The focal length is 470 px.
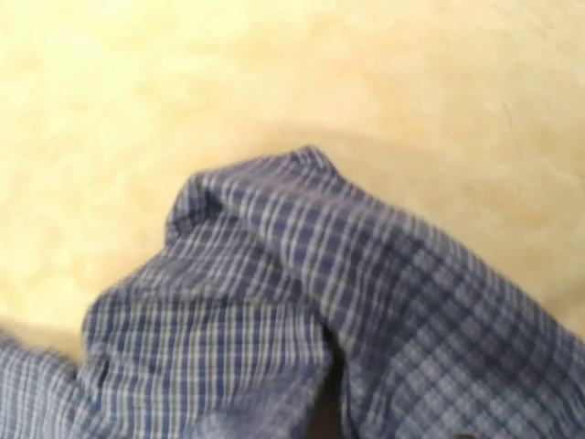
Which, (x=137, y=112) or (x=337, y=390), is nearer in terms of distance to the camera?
(x=337, y=390)

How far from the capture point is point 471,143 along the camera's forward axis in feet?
0.637

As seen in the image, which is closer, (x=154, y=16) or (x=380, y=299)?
(x=380, y=299)

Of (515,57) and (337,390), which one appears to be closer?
(337,390)

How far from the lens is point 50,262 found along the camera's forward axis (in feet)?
0.723

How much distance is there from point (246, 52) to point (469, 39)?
11.1 centimetres

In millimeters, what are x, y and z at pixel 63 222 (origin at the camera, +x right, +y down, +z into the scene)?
(-115, 2, 225)

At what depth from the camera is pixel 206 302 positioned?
0.181m

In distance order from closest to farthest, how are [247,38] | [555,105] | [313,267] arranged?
[313,267]
[555,105]
[247,38]

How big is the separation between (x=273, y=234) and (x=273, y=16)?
5.44 inches

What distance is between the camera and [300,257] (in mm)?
148

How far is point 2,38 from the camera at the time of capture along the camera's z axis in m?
0.278

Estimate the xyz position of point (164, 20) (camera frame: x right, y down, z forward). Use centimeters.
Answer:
(-7.0, -11.3, 24.9)

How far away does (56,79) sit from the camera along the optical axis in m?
0.254

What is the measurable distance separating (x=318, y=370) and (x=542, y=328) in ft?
0.265

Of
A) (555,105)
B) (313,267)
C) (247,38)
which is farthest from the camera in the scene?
(247,38)

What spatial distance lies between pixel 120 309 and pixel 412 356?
119 mm

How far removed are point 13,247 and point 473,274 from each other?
22.4cm

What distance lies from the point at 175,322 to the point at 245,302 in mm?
33

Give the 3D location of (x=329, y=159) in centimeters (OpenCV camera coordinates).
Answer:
(1.8, -2.7, 20.5)

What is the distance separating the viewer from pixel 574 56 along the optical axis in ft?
0.640

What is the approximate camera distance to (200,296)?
0.577ft

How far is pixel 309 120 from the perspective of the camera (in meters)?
0.213
